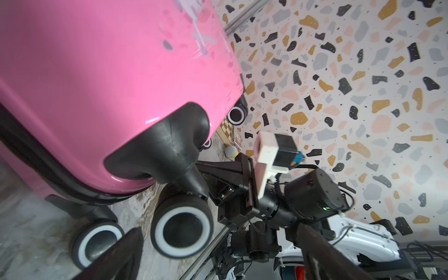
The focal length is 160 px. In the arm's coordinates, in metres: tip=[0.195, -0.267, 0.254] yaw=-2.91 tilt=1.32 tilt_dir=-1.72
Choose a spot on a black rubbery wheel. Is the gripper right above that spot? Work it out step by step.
Black rubbery wheel: at (100, 234)
Spot straight below the gripper: (83, 251)
Gap right in the picture ≈ 0.008 m
Gap up in the picture ≈ 0.018 m
Picture right, in the arm's axes = (cos(yaw), sin(yaw)) = (cos(-2.91), sin(-2.91)) = (-0.973, -0.230)
Picture up, in the arm's axes = (-sin(yaw), cos(yaw)) = (0.230, -0.973)
Move = gap right × picture right + gap up × picture up = 0.008 × (-0.973, -0.230) + 0.018 × (0.230, -0.973) = (-0.004, -0.019) m
Goal = tip + move = (0.195, -0.267) + (-0.004, -0.019) = (0.191, -0.286) m
Length of the move = √((-0.004)² + (-0.019)²) = 0.019 m
Lined up (within 0.02 m)? 0.019 < 0.02, so yes
